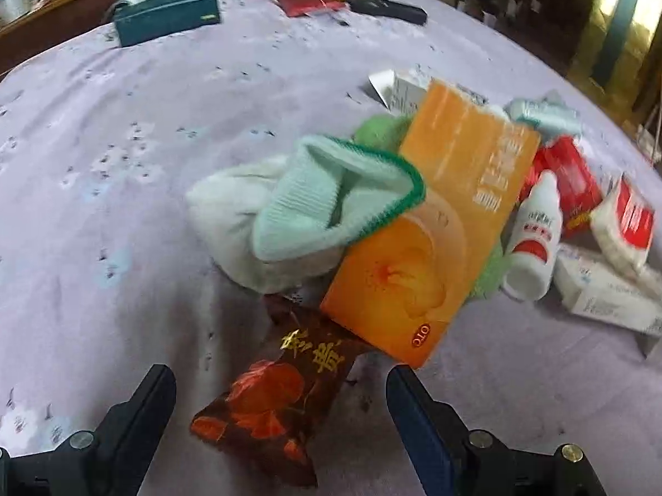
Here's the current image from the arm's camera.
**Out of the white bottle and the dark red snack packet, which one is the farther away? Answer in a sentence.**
The white bottle is farther.

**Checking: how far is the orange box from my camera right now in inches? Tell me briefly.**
4.2in.

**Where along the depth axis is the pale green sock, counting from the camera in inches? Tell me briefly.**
4.2in or so.

